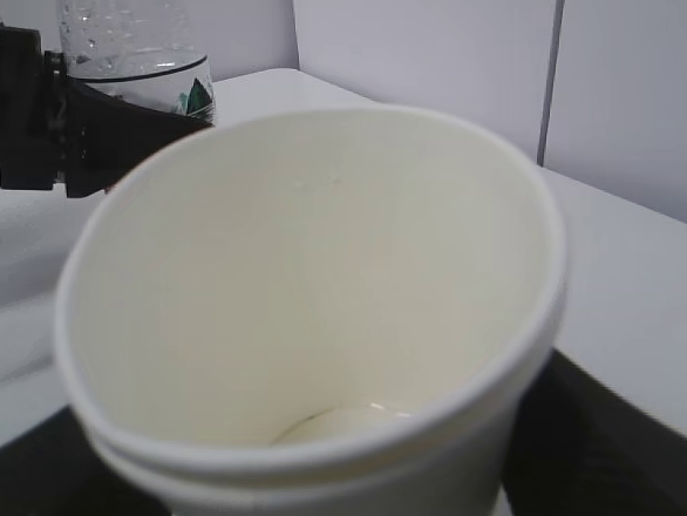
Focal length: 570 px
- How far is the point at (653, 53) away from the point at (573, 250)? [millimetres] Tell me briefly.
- Approximately 139 millimeters.
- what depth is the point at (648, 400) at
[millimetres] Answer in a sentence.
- It's about 248 millimeters away.
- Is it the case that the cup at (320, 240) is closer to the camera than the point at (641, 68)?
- Yes
